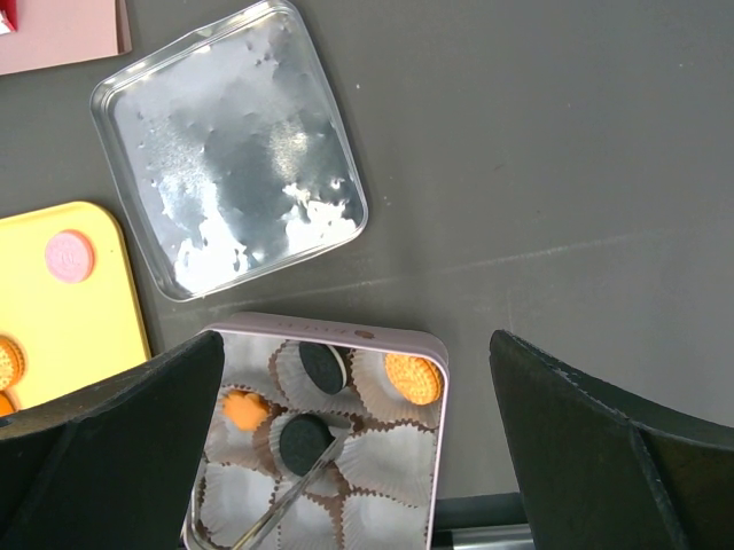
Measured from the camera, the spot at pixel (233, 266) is 36.0 cm away.
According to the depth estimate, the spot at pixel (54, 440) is 6.7 cm from the camera.
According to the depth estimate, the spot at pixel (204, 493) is 35.5 cm from the camera.
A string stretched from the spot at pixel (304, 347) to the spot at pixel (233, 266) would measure 9.2 cm.
